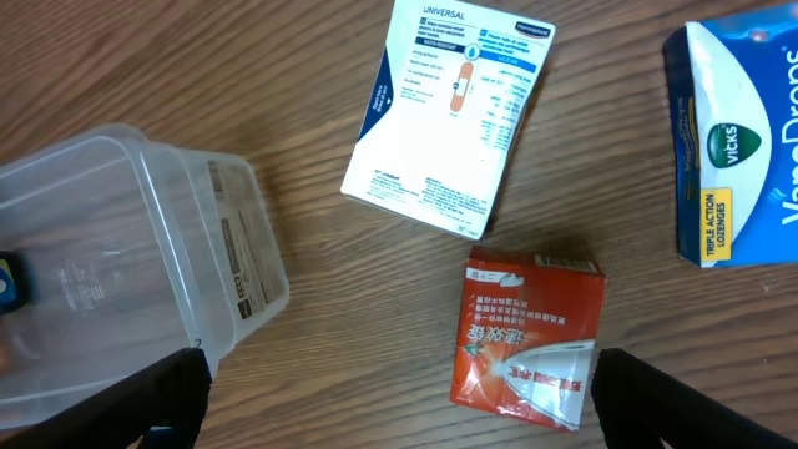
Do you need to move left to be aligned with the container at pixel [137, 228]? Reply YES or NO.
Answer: YES.
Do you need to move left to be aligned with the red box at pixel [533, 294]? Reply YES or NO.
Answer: NO.
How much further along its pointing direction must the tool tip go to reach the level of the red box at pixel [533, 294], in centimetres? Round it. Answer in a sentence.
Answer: The axial distance from the jaws to the red box at pixel [533, 294] is 11 centimetres.
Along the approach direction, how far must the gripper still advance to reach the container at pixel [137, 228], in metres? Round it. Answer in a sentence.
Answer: Looking down the gripper's axis, the fingertips are behind the container at pixel [137, 228] by 0.21 metres.
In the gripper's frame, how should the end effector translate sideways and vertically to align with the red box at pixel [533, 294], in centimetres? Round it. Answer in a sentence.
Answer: The sideways and vertical offset from the gripper's axis to the red box at pixel [533, 294] is 7 centimetres right and 5 centimetres down.
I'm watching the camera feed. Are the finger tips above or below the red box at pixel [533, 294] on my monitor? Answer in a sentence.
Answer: In the image, the finger tips are below the red box at pixel [533, 294].
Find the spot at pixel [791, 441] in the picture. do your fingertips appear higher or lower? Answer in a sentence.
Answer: The fingertips are higher in the picture.
